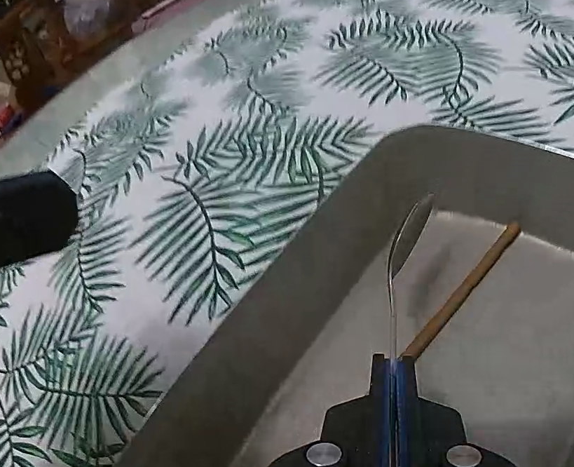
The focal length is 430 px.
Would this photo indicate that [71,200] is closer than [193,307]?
Yes

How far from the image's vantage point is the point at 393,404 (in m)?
0.096

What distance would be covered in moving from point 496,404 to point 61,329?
0.846 ft

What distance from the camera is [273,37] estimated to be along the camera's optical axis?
19.09 inches

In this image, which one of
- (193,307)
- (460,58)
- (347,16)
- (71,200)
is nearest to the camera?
(71,200)

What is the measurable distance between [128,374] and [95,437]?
0.039 m

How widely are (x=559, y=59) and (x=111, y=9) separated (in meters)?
1.778

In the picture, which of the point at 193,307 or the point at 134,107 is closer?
the point at 193,307

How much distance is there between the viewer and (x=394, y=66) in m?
0.344

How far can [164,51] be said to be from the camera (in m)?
0.607

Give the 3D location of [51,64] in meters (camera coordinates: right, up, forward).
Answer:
(-0.803, 0.547, 1.189)

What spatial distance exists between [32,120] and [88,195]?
44.5 cm

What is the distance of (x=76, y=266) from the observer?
0.296m

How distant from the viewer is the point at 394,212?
205mm

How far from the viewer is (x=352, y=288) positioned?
7.81 inches

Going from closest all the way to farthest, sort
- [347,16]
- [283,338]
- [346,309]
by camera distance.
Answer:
[283,338] < [346,309] < [347,16]

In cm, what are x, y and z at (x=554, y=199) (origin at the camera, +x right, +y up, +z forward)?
(11.4, 1.7, 16.1)

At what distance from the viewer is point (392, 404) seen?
9.6cm

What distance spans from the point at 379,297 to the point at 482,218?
0.066 m

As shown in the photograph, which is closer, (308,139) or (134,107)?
(308,139)

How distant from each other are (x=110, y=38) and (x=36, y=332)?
5.587ft

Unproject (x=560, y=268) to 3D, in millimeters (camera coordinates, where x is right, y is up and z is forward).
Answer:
(121, -15, 165)

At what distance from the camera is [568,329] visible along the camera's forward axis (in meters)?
0.146
